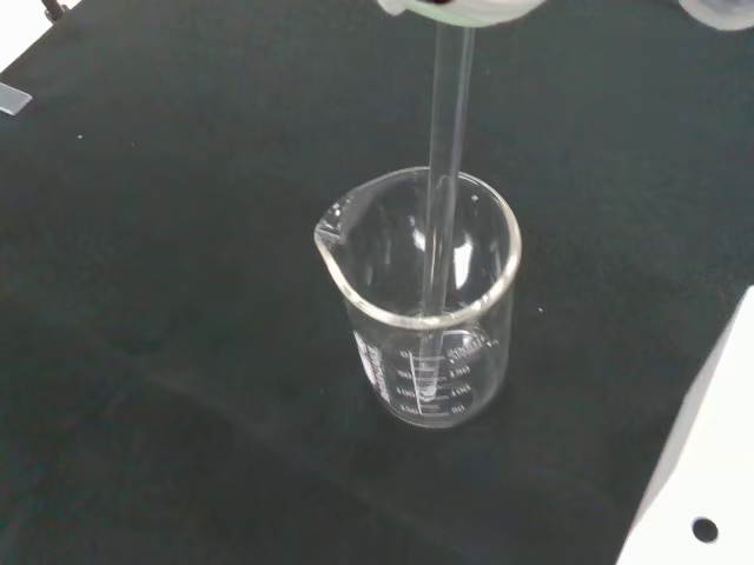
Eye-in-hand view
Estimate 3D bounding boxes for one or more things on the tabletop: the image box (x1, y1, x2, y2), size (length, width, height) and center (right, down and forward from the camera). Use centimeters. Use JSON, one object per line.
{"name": "clear glass beaker", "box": [315, 167, 522, 428], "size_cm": [6.8, 6.5, 9.9], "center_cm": [2.1, 1.3, 29.1]}

